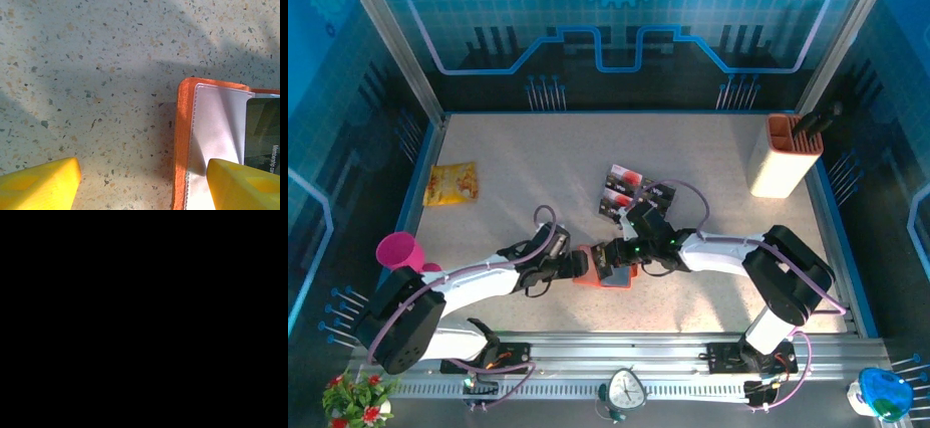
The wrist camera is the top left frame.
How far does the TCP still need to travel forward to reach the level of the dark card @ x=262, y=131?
0.029 m.
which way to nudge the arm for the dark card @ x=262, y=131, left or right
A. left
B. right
B
